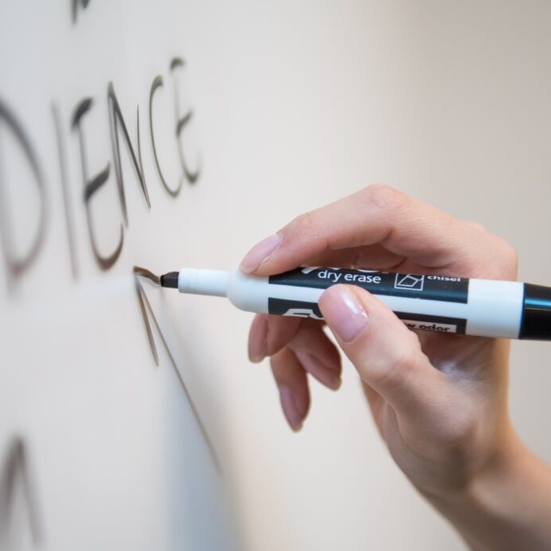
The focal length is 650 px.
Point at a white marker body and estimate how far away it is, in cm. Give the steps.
Pixel: (479, 305)
Edge pixels: (179, 285), (522, 314)
Size in pixels = sqrt((522 - 179)^2 + (314 - 285)^2) = 344 px
Physical size: about 10.5 cm
Depth = focal length * physical size / size in pixels = 650 * 10.5 / 344 = 19.8 cm
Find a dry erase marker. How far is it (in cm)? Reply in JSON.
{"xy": [412, 301], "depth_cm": 20.0}
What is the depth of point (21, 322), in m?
0.16
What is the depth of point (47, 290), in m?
0.17
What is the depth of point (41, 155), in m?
0.17
